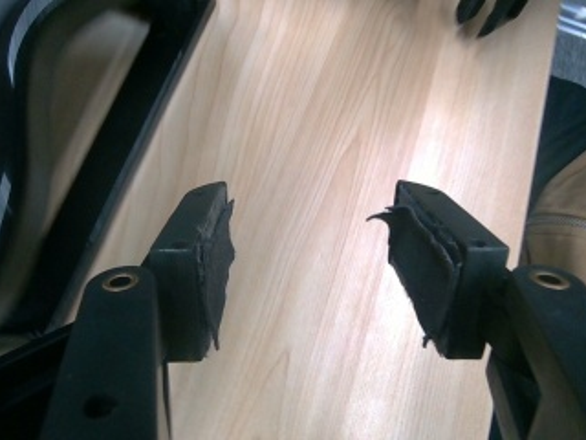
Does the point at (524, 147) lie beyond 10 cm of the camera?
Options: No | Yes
Yes
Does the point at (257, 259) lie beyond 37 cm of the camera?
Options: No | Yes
No
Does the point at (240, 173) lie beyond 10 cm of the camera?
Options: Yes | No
Yes
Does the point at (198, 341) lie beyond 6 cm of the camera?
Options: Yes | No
Yes
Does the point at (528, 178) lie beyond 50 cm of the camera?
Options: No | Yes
No
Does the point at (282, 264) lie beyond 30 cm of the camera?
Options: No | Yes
No
